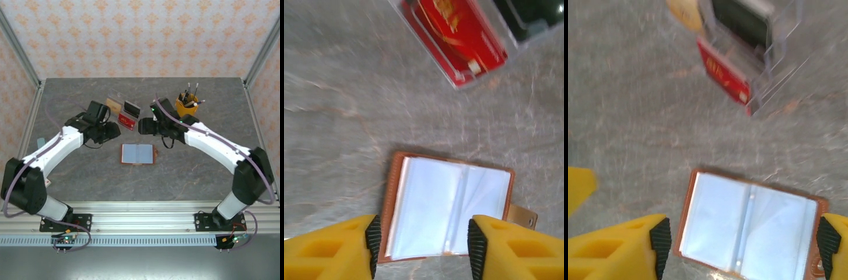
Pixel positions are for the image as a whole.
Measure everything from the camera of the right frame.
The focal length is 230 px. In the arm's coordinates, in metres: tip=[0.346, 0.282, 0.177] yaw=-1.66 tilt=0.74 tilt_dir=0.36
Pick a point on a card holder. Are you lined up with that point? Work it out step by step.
Card holder: pixel (749, 230)
Going straight down, the gripper lands at: (799, 200)
Offset right in the picture ≈ -0.053 m
Offset up in the picture ≈ -0.032 m
Picture right, in the arm's axes = (cos(yaw), sin(yaw)) = (cos(-1.66), sin(-1.66)) = (-0.089, -0.996)
Picture up, in the arm's axes = (-sin(yaw), cos(yaw)) = (0.996, -0.089)
Move = offset right * picture right + offset up * picture up = -0.053 * (-0.089, -0.996) + (-0.032) * (0.996, -0.089) = (-0.027, 0.056) m
Target = tip + move = (0.346, 0.282) + (-0.027, 0.056) = (0.319, 0.338) m
Distance to move = sqrt((-0.027)^2 + 0.056^2) = 0.062 m
Lined up (within 0.02 m)? 0.062 >= 0.02, so no
